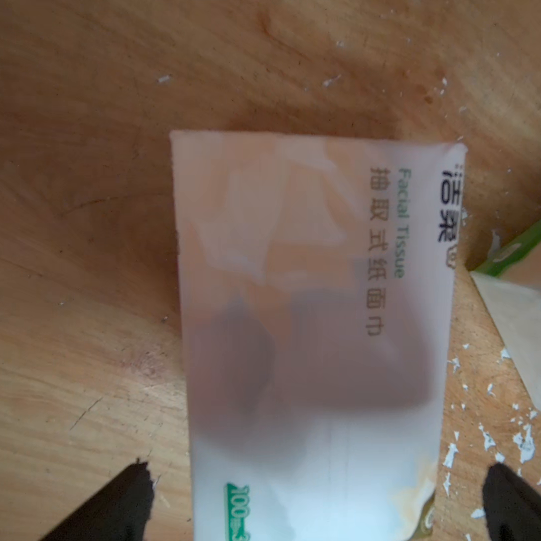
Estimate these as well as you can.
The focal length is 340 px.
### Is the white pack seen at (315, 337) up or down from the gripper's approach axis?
To aim directly at the white pack seen at (315, 337), the end effector must shift, in its own frame, up.

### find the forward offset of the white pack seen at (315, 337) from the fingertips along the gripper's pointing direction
The remaining forward travel before the fingers are even with the white pack seen at (315, 337) is 1.9 cm.

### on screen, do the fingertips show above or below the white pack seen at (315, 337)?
In the 2D image, the fingertips are below the white pack seen at (315, 337).

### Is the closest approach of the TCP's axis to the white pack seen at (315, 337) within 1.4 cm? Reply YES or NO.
NO

